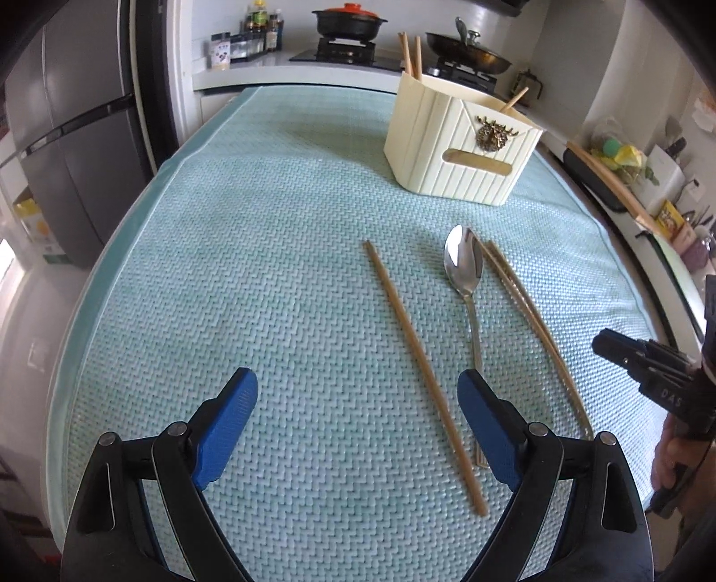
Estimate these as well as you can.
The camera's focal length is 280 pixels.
Input: nearer the camera? the surface at x=316, y=179 or the surface at x=309, y=318
Output: the surface at x=309, y=318
Input: 20 cm: is the surface at x=398, y=247 farther than that from the camera? Yes or no?
Output: yes
Input: What is the true 3D distance from the surface at x=533, y=103 to the surface at x=316, y=179?
Output: 123.2 cm
Input: between the surface at x=221, y=91 and the surface at x=432, y=115 which is further from camera
Output: the surface at x=221, y=91
Input: Of the surface at x=533, y=103 and the surface at x=250, y=299, which lies nearer to the camera?
Output: the surface at x=250, y=299
